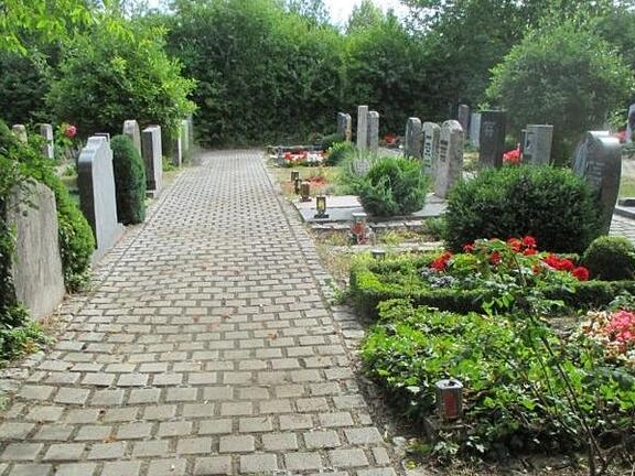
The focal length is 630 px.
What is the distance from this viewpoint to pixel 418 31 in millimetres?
31068

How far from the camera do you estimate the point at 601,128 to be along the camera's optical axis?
1763cm

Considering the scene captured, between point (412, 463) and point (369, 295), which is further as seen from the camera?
point (369, 295)

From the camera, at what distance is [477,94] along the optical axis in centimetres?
2835

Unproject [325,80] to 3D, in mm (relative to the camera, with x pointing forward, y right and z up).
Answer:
(28915, 372, 7195)

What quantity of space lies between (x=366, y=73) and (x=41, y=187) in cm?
2458

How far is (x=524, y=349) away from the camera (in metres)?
3.33

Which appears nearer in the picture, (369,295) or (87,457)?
(87,457)

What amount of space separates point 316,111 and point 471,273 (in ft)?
82.1

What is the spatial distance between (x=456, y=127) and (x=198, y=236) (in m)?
5.50

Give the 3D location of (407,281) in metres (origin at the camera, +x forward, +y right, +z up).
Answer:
(5.93, 0.84, -0.41)

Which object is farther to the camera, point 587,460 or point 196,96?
point 196,96

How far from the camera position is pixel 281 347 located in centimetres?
483

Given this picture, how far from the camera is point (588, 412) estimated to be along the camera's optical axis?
10.8ft

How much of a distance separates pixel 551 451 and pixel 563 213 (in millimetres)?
4314

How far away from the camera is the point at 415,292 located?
213 inches

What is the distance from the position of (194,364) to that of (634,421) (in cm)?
280

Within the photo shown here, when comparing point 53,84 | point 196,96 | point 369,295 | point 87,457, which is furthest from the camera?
point 196,96

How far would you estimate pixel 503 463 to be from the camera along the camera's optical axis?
3.21 metres

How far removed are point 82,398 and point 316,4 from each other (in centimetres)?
6341

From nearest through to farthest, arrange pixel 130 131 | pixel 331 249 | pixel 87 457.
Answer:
pixel 87 457 → pixel 331 249 → pixel 130 131

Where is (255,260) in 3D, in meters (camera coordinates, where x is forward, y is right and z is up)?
(7.62, -0.76, -0.27)

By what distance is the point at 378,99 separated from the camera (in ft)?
95.1
